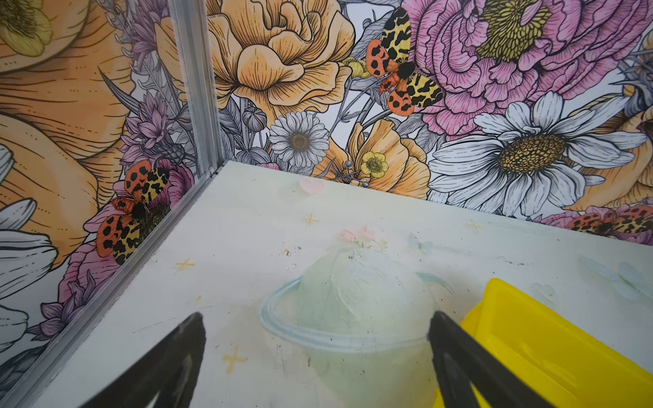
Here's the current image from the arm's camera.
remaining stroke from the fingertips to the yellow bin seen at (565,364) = 0.075 m
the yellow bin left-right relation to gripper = Right
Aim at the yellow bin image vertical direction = Down
